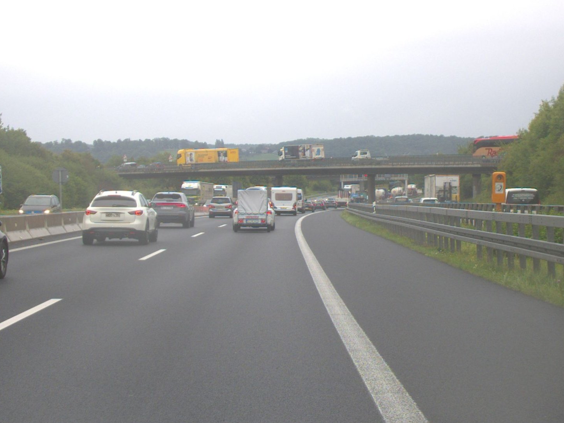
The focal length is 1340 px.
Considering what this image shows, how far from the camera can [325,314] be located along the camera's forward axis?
56.5 ft

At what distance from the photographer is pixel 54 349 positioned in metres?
13.2

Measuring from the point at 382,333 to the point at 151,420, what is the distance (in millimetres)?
6384

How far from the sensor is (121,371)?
1138 centimetres

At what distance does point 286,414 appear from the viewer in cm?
928

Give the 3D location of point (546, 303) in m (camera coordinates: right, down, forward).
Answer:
(3.76, 1.29, 18.97)

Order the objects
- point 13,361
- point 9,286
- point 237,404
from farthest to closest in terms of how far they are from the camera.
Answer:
point 9,286
point 13,361
point 237,404

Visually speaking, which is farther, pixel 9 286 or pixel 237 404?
pixel 9 286

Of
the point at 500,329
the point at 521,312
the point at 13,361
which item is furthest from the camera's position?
the point at 521,312

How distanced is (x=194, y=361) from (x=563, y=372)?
10.9 feet

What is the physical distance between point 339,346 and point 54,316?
437cm

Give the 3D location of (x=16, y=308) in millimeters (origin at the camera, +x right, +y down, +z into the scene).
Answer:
(-3471, 1267, 17485)

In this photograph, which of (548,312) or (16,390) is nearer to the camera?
(16,390)

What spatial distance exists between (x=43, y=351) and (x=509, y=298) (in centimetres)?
919

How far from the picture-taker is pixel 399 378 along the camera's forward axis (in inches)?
437

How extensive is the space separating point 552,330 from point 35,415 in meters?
7.85

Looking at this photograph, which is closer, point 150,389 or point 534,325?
point 150,389

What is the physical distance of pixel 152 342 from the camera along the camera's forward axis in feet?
45.6

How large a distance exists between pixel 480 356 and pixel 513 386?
1930mm

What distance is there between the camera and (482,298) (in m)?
19.9

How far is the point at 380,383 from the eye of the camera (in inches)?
428

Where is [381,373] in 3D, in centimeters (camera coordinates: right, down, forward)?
(85, 137, 1144)

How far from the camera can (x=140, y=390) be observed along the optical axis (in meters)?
10.4
